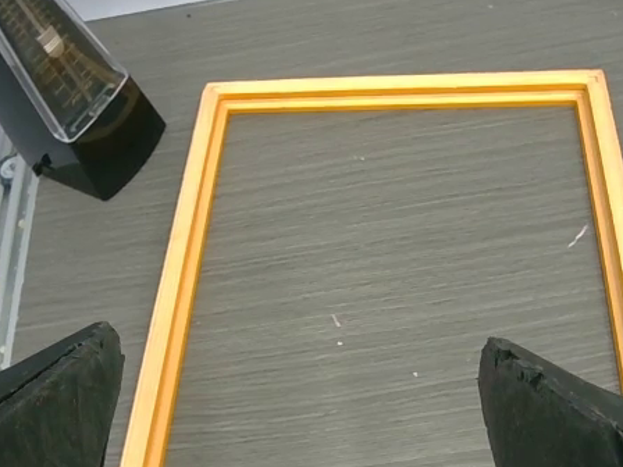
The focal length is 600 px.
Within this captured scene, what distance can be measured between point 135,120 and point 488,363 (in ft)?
1.38

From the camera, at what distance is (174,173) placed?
0.51 metres

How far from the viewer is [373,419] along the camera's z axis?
38.2 cm

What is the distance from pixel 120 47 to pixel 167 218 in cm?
22.1

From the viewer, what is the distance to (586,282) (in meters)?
0.41

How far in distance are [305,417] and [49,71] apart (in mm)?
295

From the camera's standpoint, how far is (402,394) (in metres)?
0.39

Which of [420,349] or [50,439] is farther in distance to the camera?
[420,349]

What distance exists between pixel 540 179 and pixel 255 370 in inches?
10.15

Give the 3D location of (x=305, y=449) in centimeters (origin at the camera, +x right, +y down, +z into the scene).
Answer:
(-0.4, 13.8, 37.6)

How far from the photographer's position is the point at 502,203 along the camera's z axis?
1.493 ft

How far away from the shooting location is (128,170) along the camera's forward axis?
0.51 meters

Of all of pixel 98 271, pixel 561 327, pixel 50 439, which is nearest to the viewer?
pixel 50 439

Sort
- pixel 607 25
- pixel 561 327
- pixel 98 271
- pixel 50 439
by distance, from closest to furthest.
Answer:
pixel 50 439 → pixel 561 327 → pixel 98 271 → pixel 607 25

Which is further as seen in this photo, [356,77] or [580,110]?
[356,77]

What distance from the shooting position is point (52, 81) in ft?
1.40

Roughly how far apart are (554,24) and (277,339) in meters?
0.38

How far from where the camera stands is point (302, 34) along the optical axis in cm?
58.2

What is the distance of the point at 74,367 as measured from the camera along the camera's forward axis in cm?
11.7

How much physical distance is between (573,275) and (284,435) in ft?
0.75

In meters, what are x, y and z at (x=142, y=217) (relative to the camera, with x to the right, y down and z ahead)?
(-0.137, -0.012, 0.490)

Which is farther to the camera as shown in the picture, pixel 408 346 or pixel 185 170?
pixel 185 170

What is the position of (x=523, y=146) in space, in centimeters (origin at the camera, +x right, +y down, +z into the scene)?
(16.7, -6.8, 48.0)
